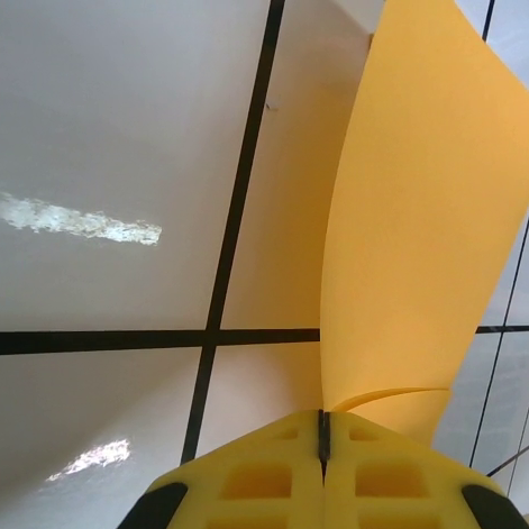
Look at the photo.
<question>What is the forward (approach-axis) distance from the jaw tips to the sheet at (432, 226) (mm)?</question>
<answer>Roughly 53 millimeters ahead of the tips.</answer>
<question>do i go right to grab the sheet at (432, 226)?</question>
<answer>yes</answer>
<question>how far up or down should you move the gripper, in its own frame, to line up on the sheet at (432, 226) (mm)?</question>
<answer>The gripper should go 27 millimeters up.</answer>
